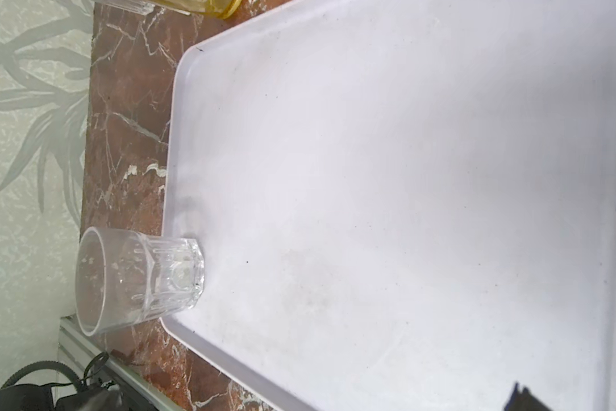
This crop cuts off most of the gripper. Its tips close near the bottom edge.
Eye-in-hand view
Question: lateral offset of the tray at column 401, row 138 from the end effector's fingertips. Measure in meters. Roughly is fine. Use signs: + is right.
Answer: 0.06

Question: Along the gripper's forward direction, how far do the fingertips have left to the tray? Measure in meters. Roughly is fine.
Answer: 0.15

